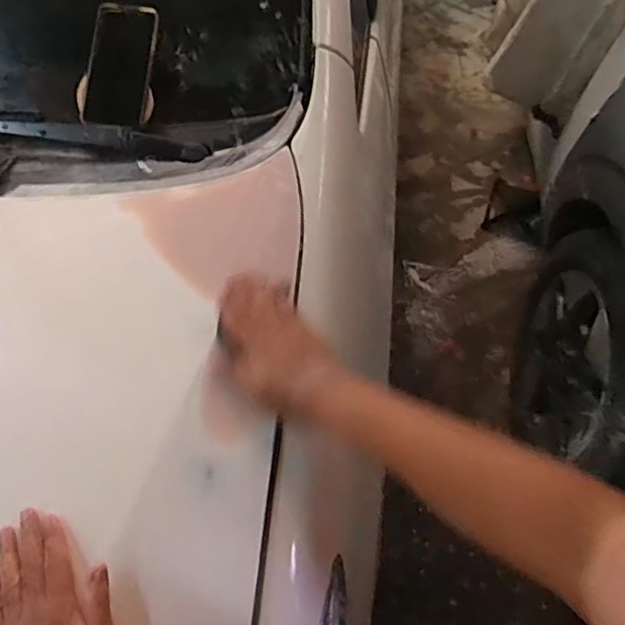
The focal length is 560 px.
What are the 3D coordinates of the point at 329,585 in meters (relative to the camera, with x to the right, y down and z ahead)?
(0.016, 0.287, 0.603)

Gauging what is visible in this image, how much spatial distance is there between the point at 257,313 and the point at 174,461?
0.17m

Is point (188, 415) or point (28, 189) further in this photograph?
point (28, 189)

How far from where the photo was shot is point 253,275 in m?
0.62

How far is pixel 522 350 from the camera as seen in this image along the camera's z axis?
1741 millimetres

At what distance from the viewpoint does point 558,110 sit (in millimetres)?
1583

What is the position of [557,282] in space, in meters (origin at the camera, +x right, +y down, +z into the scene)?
(0.662, -0.085, 1.567)

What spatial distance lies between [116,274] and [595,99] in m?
1.31

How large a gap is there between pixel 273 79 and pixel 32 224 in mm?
364

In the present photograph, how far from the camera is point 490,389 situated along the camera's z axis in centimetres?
191.8

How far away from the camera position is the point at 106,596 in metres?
0.48

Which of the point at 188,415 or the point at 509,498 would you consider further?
the point at 188,415

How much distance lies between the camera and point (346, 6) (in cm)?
79.0

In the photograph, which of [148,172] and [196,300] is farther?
[148,172]

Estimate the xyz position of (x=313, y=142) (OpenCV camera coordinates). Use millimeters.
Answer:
(0, -221, 722)

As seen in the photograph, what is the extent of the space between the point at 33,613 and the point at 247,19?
72.9 cm

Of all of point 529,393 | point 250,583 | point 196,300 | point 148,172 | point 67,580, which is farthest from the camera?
point 529,393

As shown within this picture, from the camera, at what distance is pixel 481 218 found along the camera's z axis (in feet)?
7.96

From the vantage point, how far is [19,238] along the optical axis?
2.087ft

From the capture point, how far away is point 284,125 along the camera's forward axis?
2.353 ft

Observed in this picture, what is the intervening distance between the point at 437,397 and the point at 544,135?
93.3 centimetres

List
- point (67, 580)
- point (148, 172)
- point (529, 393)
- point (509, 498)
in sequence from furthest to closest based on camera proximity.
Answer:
1. point (529, 393)
2. point (148, 172)
3. point (67, 580)
4. point (509, 498)

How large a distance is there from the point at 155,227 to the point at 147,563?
354 mm
